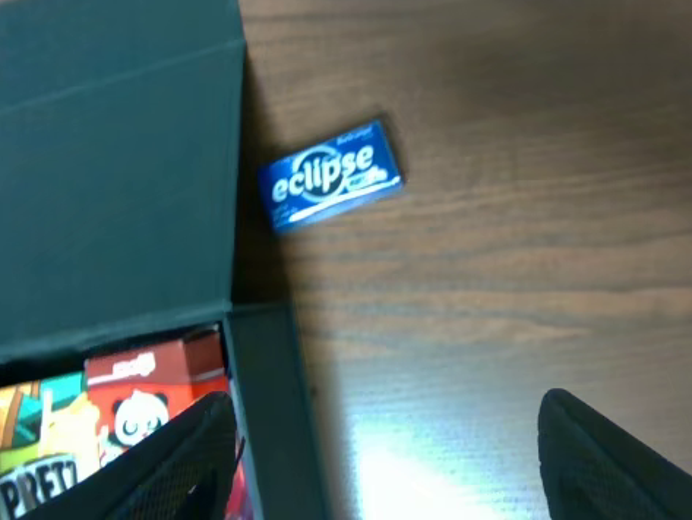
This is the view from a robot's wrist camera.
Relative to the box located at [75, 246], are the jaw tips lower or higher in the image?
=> lower
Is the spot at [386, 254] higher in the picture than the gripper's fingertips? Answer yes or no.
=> yes
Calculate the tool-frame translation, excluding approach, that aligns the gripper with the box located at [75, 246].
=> 16.1 centimetres left and 2.8 centimetres down
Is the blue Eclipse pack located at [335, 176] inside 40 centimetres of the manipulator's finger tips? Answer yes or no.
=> yes
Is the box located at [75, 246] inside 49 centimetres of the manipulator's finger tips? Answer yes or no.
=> yes
